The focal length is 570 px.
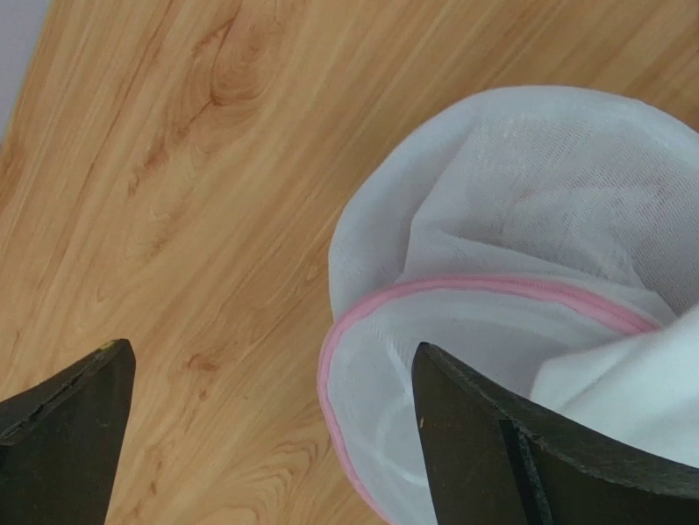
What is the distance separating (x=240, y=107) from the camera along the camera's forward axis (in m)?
0.31

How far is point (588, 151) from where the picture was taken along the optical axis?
204 millimetres

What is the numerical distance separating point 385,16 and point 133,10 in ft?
0.53

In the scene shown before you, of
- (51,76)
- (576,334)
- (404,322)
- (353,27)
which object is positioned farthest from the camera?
(51,76)

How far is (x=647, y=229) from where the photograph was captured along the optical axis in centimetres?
21.4

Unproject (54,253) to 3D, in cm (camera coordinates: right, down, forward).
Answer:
(-21.8, -0.7, 39.7)

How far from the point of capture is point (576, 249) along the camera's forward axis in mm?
213

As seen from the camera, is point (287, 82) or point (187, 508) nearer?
point (287, 82)

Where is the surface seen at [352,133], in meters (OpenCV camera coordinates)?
(0.000, -0.063, 0.282)

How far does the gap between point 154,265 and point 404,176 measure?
0.632 feet

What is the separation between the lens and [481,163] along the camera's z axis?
0.21m

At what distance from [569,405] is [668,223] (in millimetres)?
75

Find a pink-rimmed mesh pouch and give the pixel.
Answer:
(524, 229)

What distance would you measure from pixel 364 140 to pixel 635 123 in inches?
4.75

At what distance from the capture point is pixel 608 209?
213 mm

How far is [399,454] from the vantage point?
0.23 metres

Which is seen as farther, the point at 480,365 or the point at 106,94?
the point at 106,94

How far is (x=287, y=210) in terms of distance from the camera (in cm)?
30.4
